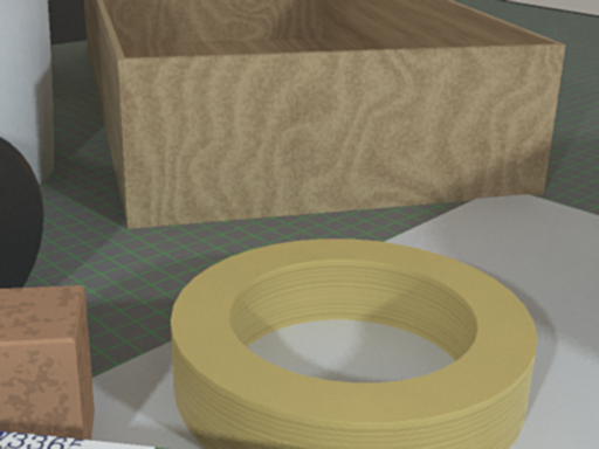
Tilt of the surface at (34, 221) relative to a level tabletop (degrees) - 90 degrees
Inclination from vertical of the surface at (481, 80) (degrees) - 0 degrees
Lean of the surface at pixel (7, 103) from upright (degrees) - 3 degrees
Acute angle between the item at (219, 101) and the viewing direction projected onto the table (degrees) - 16 degrees
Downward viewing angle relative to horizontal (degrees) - 23 degrees
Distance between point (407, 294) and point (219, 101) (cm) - 13 cm
